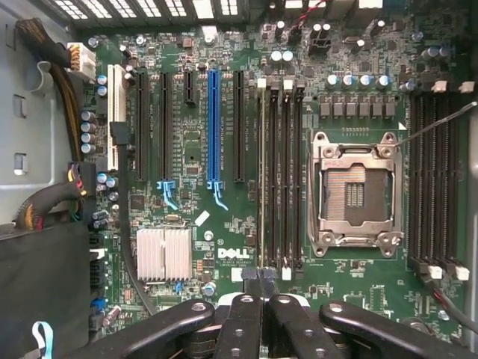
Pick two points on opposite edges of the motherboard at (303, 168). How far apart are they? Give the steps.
True size ≈ 30.8 cm
Opposite edges: (96, 166), (465, 171)
Apparent size = √((465 - 96)² + (171 - 166)²) = 369 px
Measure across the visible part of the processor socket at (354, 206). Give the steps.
True size ≈ 8.4 cm
Opposite edges: (354, 246), (355, 143)
Apparent size = √((355 - 354)² + (246 - 143)²) = 103 px
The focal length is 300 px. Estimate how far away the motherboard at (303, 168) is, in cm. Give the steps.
Depth = focal length × true size / apparent size = 300 × 30.8 / 369 = 25.0 cm
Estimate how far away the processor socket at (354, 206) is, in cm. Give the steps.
Depth = focal length × true size / apparent size = 300 × 8.4 / 103 = 24.5 cm
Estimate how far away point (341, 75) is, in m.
0.242
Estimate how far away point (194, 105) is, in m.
0.246
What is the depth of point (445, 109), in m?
0.235
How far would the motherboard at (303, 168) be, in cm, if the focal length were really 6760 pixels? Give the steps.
Depth = focal length × true size / apparent size = 6760 × 30.8 / 369 = 564.2 cm
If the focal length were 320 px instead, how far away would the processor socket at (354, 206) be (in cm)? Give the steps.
Depth = focal length × true size / apparent size = 320 × 8.4 / 103 = 26.1 cm
